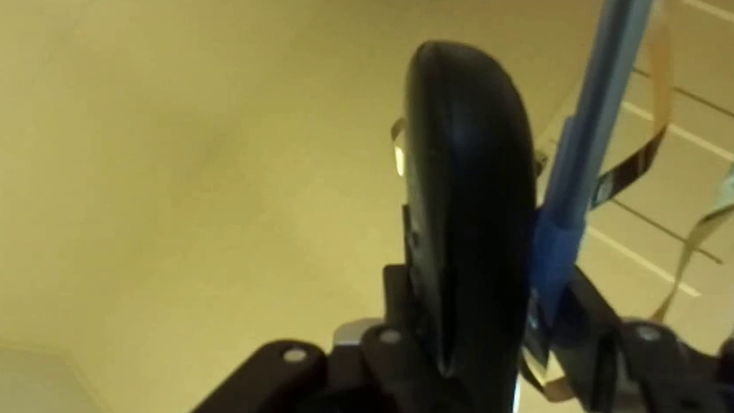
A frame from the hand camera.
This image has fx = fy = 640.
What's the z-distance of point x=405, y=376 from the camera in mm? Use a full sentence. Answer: The distance from the camera to point x=405, y=376 is 107 mm.
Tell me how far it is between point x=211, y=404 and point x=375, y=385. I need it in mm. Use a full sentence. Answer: A string stretched from point x=211, y=404 to point x=375, y=385 would measure 28 mm.
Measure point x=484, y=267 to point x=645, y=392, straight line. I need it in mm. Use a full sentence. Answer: distance from point x=484, y=267 to point x=645, y=392 is roughly 46 mm
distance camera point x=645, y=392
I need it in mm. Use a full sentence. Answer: The picture puts point x=645, y=392 at a depth of 98 mm.
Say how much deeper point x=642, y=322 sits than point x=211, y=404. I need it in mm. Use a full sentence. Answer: Point x=642, y=322 sits deeper in the scene than point x=211, y=404, by 25 mm.
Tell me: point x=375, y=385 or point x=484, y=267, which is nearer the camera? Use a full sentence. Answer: Looking at point x=375, y=385 and point x=484, y=267, what sits nearer the lens is point x=375, y=385.
